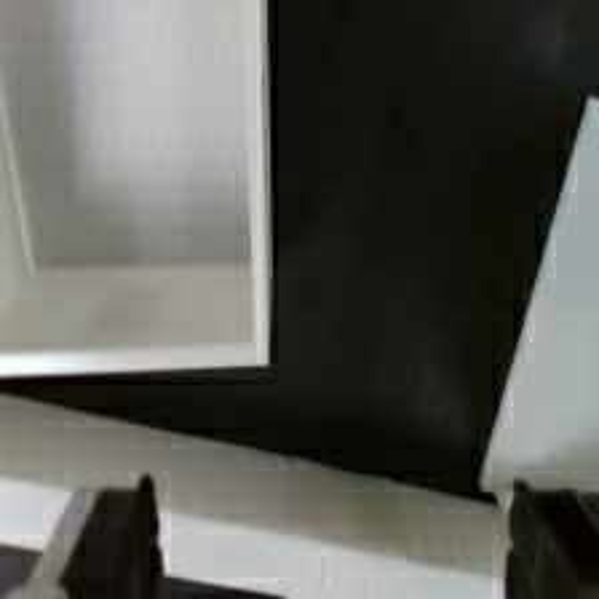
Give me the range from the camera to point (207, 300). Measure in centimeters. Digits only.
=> 16.6
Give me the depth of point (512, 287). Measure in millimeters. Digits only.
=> 191
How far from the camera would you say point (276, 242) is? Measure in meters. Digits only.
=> 0.181
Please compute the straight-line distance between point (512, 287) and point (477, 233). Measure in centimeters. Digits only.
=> 2.4
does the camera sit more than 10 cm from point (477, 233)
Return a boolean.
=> True
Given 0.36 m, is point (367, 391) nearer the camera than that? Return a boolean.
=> True
